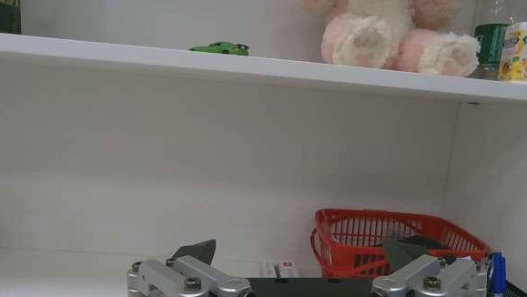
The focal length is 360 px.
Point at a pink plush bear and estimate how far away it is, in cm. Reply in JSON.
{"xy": [384, 41], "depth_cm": 41.6}
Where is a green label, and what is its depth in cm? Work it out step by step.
Position in the image: (490, 35)
Endpoints: (491, 24), (491, 64)
Size in pixels = 64 − 24 = 40 px
Actual size ≈ 5.5 cm
Distance = focal length × actual size / size in pixels = 360 × 5.5 / 40 = 49.5 cm
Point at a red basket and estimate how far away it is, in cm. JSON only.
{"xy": [339, 246], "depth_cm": 49.9}
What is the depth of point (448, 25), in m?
0.528
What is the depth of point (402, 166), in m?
0.665
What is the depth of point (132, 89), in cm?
60.7
